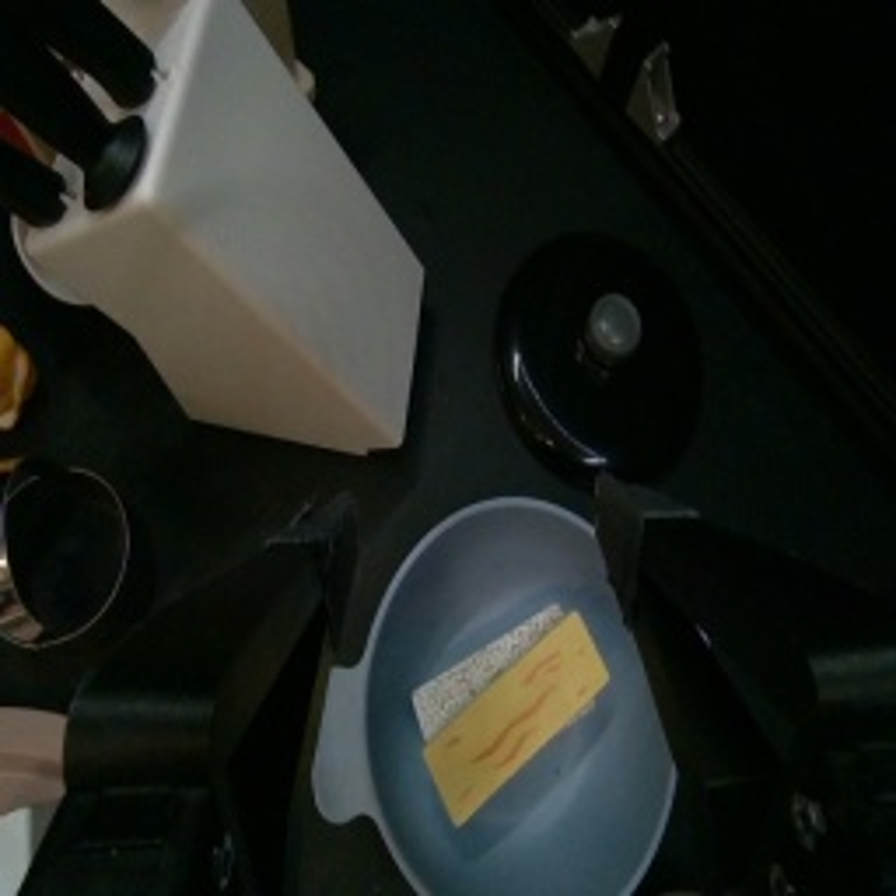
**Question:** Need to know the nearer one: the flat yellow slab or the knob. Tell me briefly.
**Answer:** The flat yellow slab is closer to the camera.

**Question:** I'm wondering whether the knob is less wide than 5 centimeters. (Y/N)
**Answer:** Y

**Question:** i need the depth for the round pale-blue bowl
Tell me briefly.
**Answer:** 22.0 centimeters.

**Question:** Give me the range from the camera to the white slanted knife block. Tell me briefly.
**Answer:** Around 18.2 centimeters.

